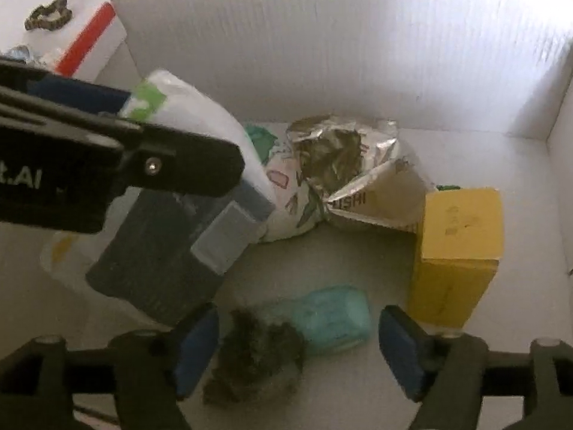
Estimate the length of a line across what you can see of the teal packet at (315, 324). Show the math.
Physical span ≈ 3.1 cm
Endpoints: (307, 293), (324, 355)
Apparent span = √((324 − 307)² + (355 − 293)²) = 64 px
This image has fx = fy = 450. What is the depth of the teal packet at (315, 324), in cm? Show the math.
Depth = focal length × physical span / apparent span = 450 × 3.1 / 64 = 21.8 cm
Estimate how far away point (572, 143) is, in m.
0.225
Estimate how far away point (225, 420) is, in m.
0.201
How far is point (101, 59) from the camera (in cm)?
22.8
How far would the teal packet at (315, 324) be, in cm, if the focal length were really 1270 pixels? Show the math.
Depth = focal length × physical span / apparent span = 1270 × 3.1 / 64 = 61.5 cm
